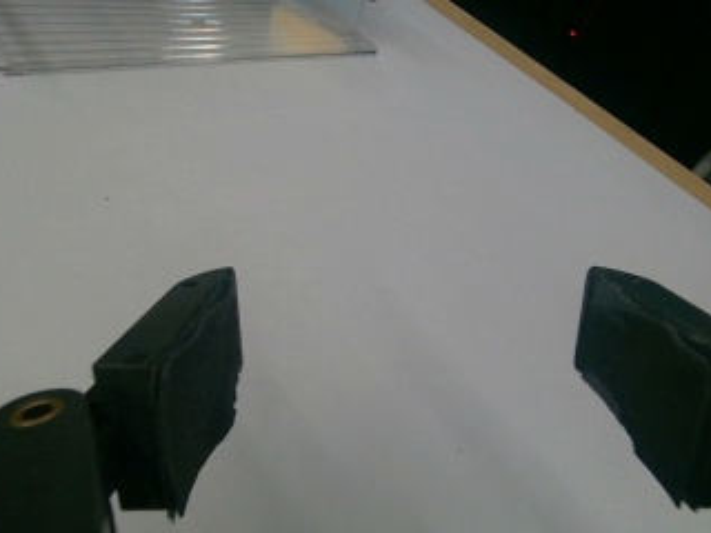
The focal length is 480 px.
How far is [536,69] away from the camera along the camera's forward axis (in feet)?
1.631

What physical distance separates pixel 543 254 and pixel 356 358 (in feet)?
0.441

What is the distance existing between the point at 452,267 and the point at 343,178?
75 millimetres

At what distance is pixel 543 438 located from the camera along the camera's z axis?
187mm

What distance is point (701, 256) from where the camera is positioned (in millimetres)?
307

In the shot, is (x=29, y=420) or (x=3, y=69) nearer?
(x=29, y=420)

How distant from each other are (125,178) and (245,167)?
2.19 inches

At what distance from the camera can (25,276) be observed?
0.173 m

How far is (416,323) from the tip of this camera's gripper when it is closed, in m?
0.099

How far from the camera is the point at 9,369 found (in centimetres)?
15.2

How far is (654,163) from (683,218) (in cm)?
10.6

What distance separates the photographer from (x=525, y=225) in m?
0.278

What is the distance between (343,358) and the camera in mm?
187

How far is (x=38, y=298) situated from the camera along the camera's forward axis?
0.556 ft

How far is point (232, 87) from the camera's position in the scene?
0.287m

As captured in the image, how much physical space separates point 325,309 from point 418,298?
0.147 feet

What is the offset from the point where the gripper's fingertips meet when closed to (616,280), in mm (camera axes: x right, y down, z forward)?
(36, -4, -27)

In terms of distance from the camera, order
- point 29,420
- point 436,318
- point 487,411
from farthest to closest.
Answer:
1. point 436,318
2. point 487,411
3. point 29,420

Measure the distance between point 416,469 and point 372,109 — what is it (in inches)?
8.96

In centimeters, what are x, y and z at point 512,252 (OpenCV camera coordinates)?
(8.4, -0.8, 25.8)

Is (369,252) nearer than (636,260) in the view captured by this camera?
Yes

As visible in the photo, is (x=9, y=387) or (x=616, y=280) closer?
(x=616, y=280)

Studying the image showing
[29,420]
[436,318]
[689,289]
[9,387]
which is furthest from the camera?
[689,289]

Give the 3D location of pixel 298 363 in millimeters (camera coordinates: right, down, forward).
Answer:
(-21, 36, 180)

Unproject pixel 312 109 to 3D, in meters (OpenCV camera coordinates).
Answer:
(-0.026, -0.096, 0.295)

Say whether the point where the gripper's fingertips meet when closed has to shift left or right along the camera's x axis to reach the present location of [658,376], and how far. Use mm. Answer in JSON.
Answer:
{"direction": "right", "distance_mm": 36}

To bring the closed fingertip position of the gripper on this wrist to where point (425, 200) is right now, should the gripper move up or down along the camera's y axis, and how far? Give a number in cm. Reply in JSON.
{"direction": "up", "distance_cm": 4.3}
